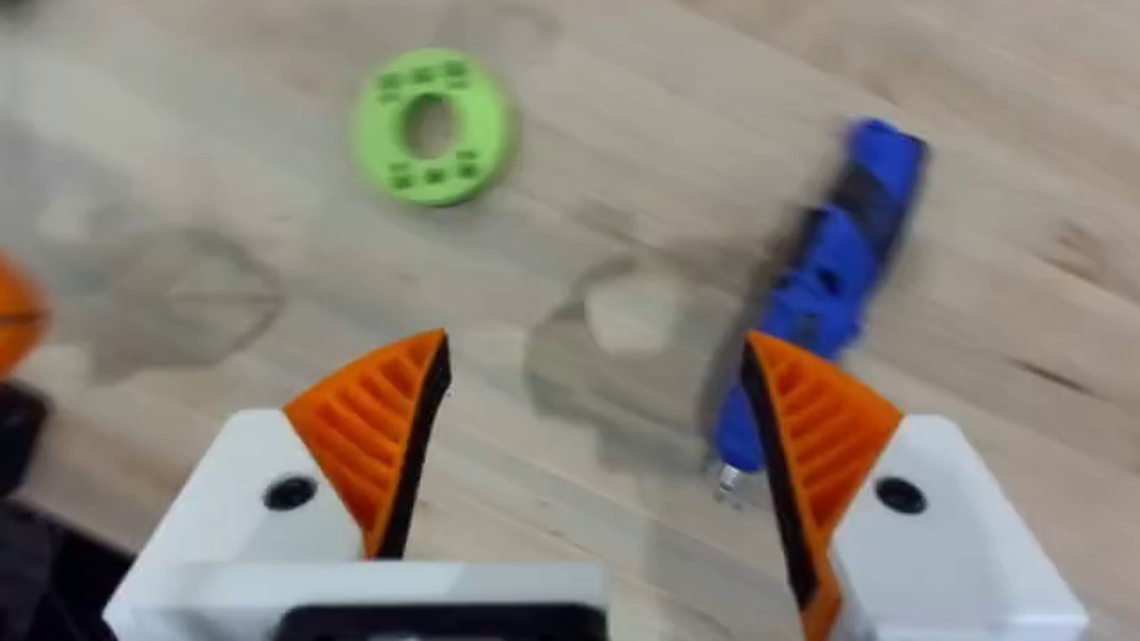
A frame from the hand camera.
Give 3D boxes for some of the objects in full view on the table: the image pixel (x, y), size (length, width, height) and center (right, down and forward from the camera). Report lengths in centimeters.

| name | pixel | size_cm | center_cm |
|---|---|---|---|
| green plastic ring | [480, 150] | [8.8, 8.5, 2.1] | [-8.0, -11.1, 38.0] |

